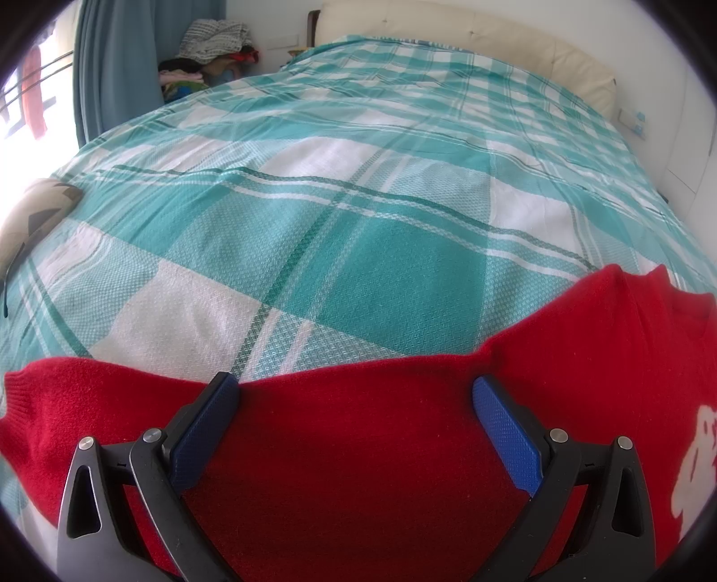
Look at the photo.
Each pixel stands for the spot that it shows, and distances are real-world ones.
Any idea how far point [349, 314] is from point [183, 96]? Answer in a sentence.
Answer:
That's roughly 1840 millimeters.
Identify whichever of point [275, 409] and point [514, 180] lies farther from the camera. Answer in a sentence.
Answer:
Point [514, 180] is further away.
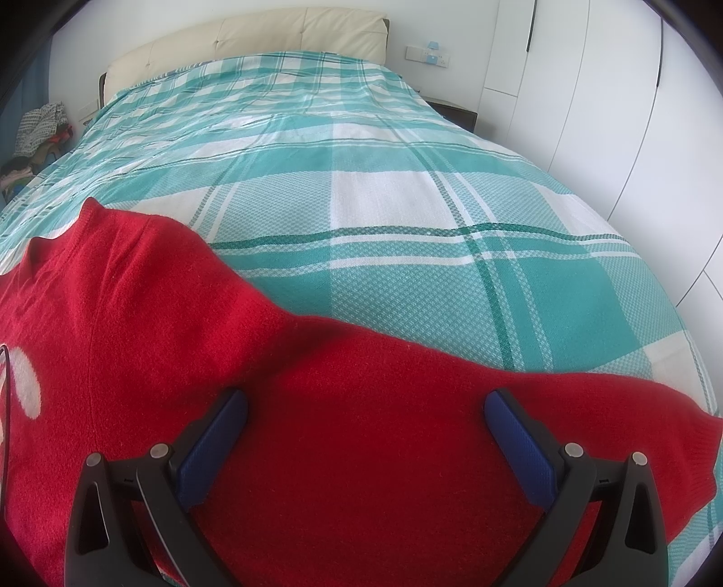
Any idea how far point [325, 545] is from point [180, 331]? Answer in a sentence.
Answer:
That's roughly 93 millimeters.
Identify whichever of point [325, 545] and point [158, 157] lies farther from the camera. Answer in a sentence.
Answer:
Point [158, 157] is further away.
